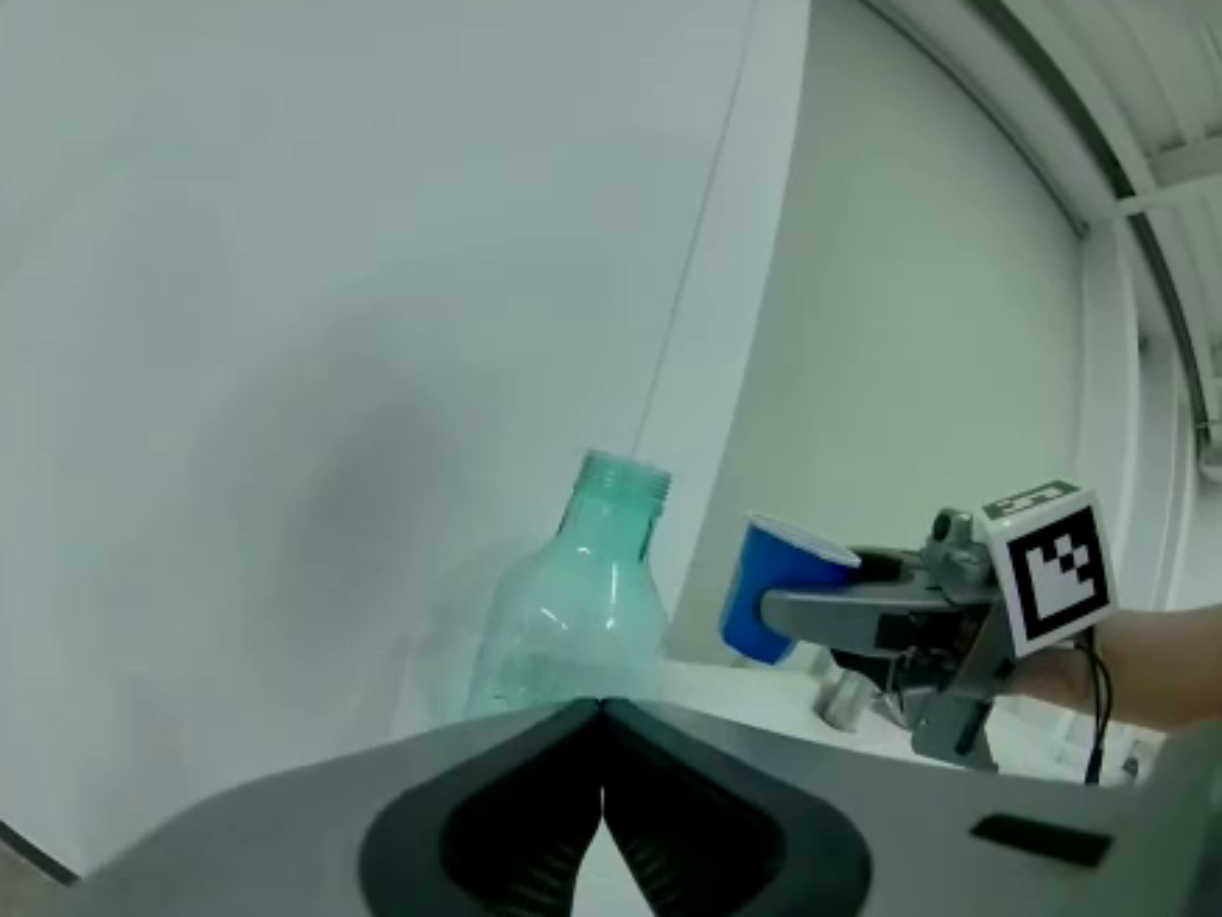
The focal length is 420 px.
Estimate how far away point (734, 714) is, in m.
0.421
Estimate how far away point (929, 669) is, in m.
0.178
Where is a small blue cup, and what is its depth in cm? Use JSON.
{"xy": [778, 554], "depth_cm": 21.8}
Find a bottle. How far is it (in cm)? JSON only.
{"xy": [580, 619], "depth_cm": 25.2}
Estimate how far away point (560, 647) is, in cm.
24.6
